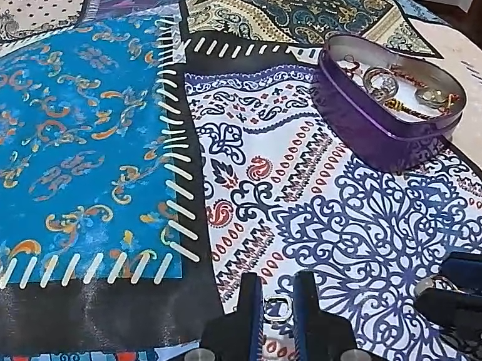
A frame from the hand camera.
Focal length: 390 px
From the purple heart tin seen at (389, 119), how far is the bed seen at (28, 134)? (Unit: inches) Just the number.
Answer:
8.2
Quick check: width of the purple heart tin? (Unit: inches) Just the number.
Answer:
3.5
